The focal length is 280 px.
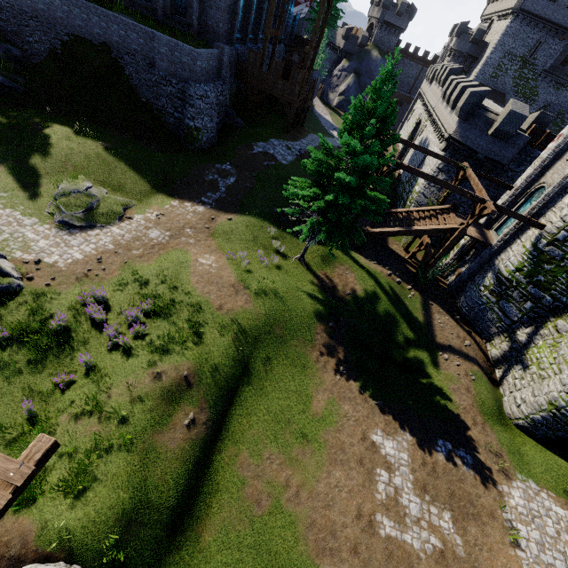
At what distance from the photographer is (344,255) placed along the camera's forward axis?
19891 millimetres

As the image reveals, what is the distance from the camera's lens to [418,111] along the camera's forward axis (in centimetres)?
4344

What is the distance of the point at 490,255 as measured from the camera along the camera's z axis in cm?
1900

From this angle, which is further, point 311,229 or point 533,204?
point 533,204

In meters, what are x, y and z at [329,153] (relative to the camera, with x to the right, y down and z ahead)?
(2.10, -6.01, 13.04)

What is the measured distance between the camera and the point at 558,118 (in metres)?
44.7

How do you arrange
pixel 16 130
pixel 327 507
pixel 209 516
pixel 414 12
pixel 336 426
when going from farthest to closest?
1. pixel 414 12
2. pixel 16 130
3. pixel 336 426
4. pixel 327 507
5. pixel 209 516

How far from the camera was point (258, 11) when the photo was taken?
89.1 feet

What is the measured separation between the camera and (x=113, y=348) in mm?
11492

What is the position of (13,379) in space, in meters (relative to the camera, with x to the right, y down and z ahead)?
(-9.81, 3.46, 10.30)

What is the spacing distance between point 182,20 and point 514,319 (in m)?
32.5

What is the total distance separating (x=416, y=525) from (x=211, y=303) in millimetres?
12265

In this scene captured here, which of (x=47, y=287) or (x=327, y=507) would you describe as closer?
(x=327, y=507)

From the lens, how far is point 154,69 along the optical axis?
21.4 meters

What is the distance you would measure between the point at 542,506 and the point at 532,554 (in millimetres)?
2217

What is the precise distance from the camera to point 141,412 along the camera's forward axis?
9.68m

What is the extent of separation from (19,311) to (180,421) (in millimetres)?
8601

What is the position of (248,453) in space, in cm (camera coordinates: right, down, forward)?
(-135, 655, 1095)

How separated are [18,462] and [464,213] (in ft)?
103

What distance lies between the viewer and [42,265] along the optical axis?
1387 centimetres

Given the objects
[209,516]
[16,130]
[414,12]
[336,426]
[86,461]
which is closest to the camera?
[86,461]

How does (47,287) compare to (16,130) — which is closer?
(47,287)

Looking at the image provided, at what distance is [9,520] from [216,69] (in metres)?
28.0
